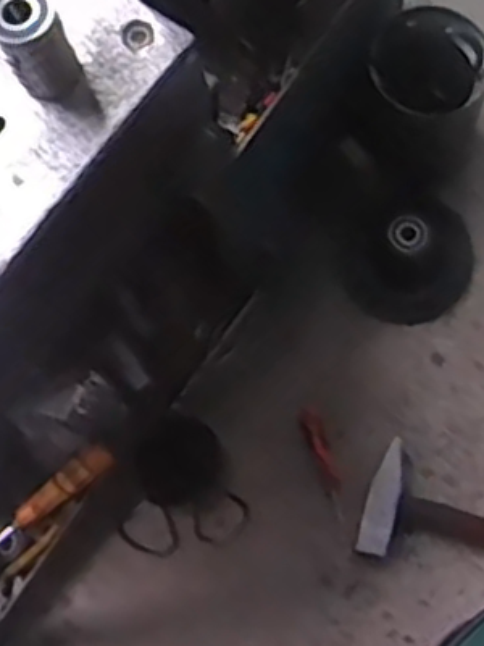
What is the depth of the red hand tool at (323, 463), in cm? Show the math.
Edge pixels: (301, 411), (343, 520)
Real span across the line of sight ~ 11.8 cm
Span in pixels = sqrt((343 - 301)**2 + (520 - 411)**2) = 117 px
Focal length ~ 950 px
Distance from the camera = focal length * real span / span in pixels = 950 * 11.8 / 117 = 95.8 cm
